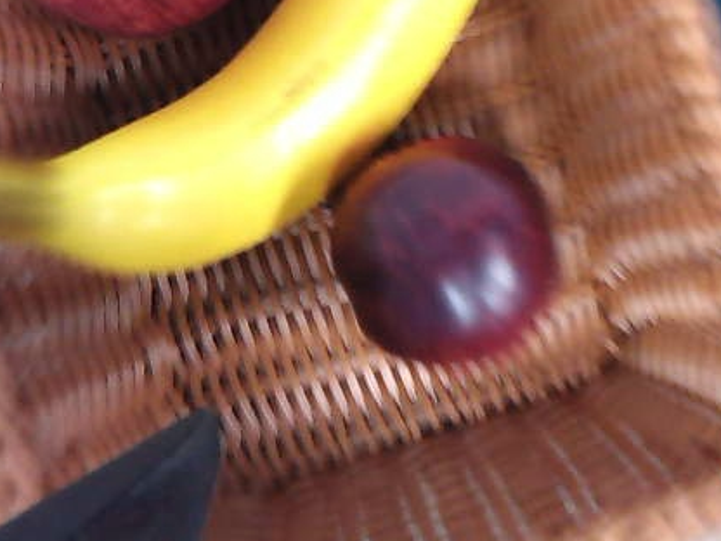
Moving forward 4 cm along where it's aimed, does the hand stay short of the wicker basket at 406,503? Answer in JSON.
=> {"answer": true}
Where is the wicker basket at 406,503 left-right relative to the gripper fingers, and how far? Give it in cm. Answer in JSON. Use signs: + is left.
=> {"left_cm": 2.1}
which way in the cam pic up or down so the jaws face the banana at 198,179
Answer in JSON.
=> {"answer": "up"}
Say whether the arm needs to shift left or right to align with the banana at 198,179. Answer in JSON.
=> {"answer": "left"}
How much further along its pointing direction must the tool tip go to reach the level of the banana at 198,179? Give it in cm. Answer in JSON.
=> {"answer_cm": 7.5}
